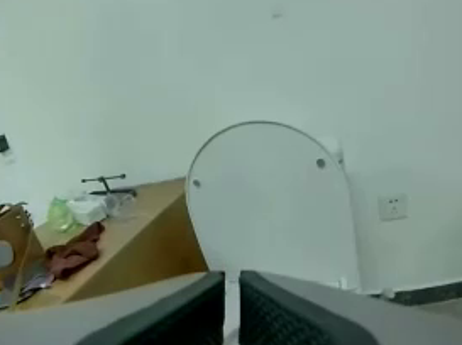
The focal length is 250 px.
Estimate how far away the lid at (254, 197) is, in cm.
54.5
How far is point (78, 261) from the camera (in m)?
0.480
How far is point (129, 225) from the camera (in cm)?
62.5
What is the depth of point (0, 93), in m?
1.202
